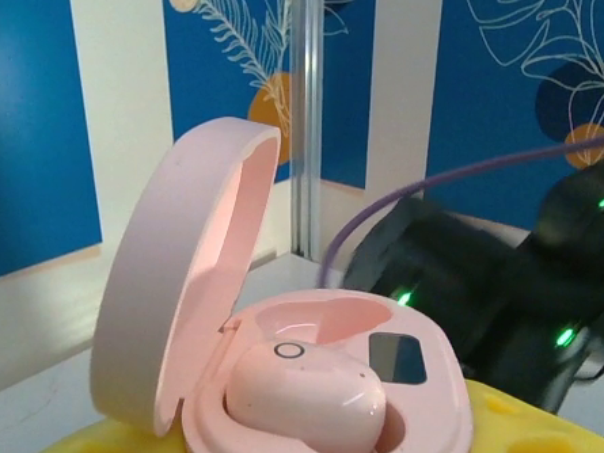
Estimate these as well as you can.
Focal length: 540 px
Does the seated earbud @ (314,395) appear to the left or to the right of the lid @ (183,254) in the frame? -> Right
In this wrist-camera shot, is the charging case @ (168,341) to the right or the left of the seated earbud @ (314,395)? -> Left
When the seated earbud @ (314,395) is moved to the lid @ (183,254), is the motion up or down in the image? -> Up
